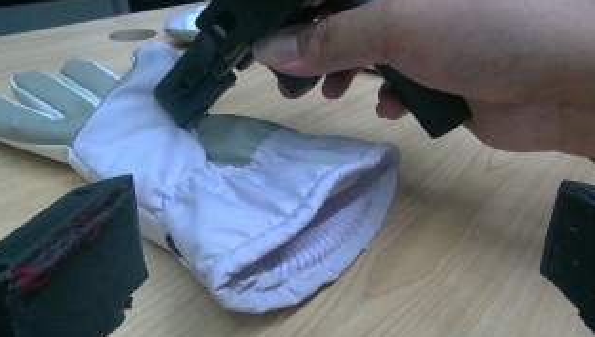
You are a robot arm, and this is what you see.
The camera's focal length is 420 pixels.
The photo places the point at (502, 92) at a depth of 5.5 in.
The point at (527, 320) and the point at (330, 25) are 5.3 in apart.
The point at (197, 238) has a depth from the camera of 5.3 in.
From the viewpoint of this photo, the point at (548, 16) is 4.8 in away.
